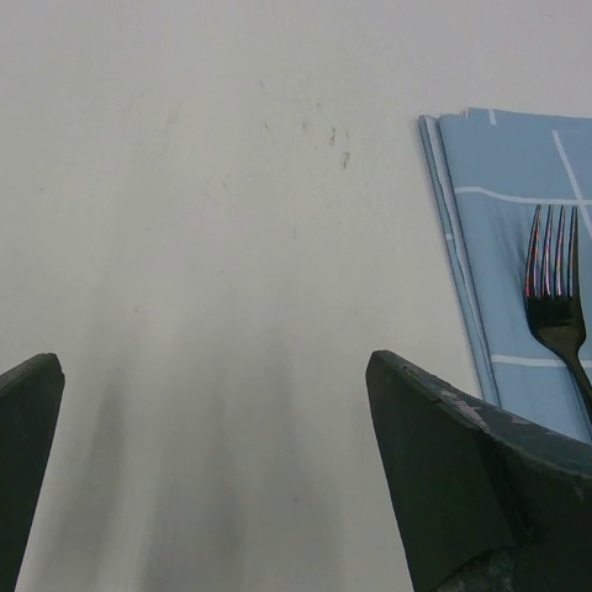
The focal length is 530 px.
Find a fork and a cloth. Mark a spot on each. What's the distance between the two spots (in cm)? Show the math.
Fork: at (553, 308), depth ≈ 22.0 cm
Cloth: at (512, 160), depth ≈ 26.0 cm
Difference across the image ≈ 7.2 cm
Depth difference = 26.0 - 22.0 = 4.0 cm
Distance = √(difference across the image² + depth difference²) = √(7.2² + 4.0²) = 8.2 cm
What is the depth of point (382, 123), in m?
0.27
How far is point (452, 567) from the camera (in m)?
0.10
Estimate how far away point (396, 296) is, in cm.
22.4
